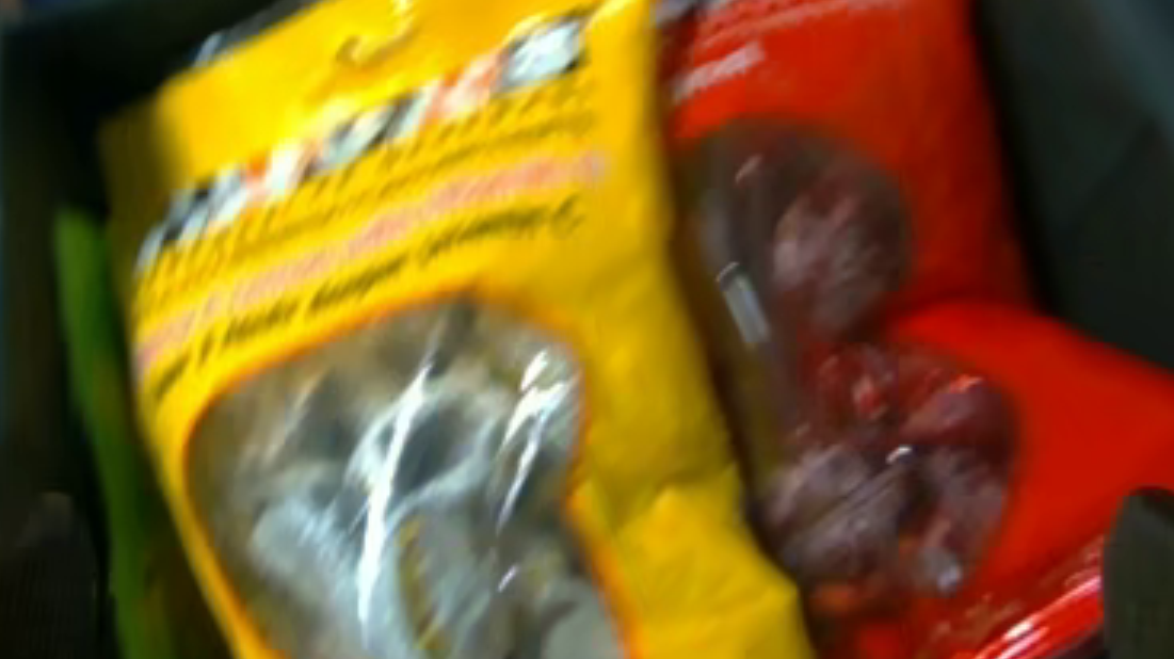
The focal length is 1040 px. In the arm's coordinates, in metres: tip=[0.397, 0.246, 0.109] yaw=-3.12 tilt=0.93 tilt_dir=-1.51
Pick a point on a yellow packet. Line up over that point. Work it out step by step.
Yellow packet: at (503, 603)
Spot straight below the gripper: (601, 632)
Error right in the image ≈ -0.013 m
Error up in the image ≈ 0.004 m
Image right, in the arm's axes = (cos(yaw), sin(yaw)) = (cos(-3.12), sin(-3.12)) = (-1.000, -0.022)
Image up, in the arm's axes = (-sin(yaw), cos(yaw)) = (0.022, -1.000)
Move = error right × image right + error up × image up = -0.013 × (-1.000, -0.022) + 0.004 × (0.022, -1.000) = (0.013, -0.004) m
New position = tip + move = (0.397, 0.246) + (0.013, -0.004) = (0.410, 0.242) m
Distance to move = √(0.013² + (-0.004)²) = 0.014 m
Lined up already (within 0.02 m)? 0.014 < 0.02, so yes
